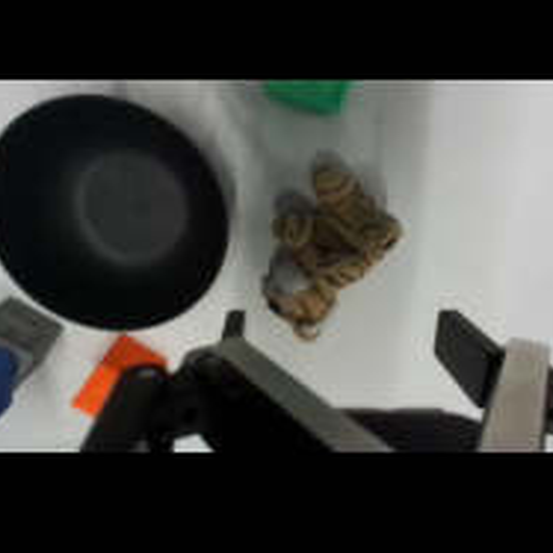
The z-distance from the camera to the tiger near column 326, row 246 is 28.6 cm.
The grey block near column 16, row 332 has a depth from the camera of 31.3 cm.
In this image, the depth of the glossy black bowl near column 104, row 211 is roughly 30.6 cm.
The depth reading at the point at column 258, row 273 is 33.4 cm.
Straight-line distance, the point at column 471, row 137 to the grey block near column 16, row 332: 42.6 cm.
